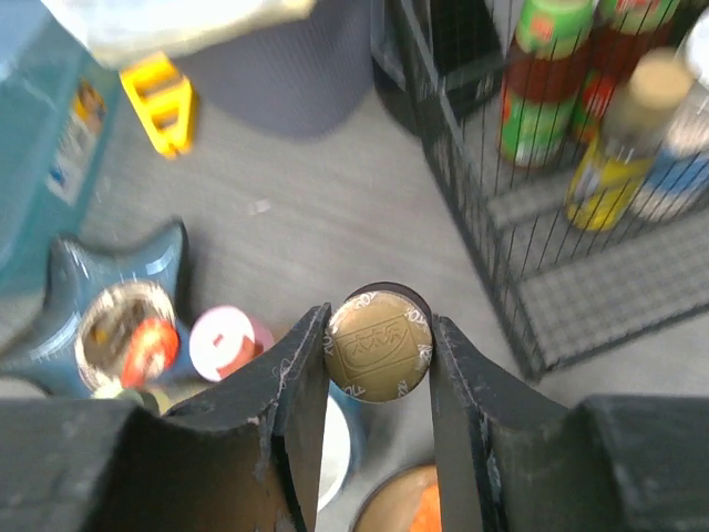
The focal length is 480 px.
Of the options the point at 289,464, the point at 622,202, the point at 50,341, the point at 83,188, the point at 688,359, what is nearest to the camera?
the point at 289,464

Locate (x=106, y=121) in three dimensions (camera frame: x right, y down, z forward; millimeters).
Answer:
(-273, -160, 549)

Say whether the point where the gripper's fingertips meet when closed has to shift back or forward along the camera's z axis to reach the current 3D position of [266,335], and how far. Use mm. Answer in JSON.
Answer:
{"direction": "forward", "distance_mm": 197}

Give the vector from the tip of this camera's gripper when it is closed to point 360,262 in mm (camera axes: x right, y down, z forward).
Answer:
(-2, -21, 287)

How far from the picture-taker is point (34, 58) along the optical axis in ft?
2.057

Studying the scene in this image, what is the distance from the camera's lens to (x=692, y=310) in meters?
0.344

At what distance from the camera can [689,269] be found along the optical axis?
0.359 metres

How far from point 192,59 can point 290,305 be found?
0.223 metres

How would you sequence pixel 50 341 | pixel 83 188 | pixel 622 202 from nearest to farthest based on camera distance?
pixel 622 202 < pixel 50 341 < pixel 83 188

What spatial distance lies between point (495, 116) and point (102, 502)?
18.14 inches

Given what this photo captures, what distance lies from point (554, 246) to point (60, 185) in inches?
18.28

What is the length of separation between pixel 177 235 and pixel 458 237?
0.829 feet

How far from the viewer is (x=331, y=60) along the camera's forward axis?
414mm

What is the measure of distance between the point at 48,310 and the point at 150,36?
279 millimetres

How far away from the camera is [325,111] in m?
0.459

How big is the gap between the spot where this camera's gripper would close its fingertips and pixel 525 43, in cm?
21.5

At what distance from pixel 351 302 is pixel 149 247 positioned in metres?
0.383

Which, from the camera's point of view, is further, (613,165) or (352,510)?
(352,510)

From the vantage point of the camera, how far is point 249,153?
1.659 feet

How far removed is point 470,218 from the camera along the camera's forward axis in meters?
0.413

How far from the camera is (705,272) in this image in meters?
0.356

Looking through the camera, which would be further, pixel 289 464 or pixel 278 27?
pixel 278 27

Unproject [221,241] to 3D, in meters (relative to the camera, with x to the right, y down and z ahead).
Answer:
(-0.130, -0.024, 0.480)

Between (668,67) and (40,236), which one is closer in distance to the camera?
(668,67)

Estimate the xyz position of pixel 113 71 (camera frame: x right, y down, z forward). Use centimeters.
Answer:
(-26.8, -21.7, 55.3)

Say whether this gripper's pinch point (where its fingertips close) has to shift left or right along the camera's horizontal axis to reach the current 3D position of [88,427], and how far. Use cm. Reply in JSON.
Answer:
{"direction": "left", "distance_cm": 2.7}

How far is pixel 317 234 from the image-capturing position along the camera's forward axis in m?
0.456
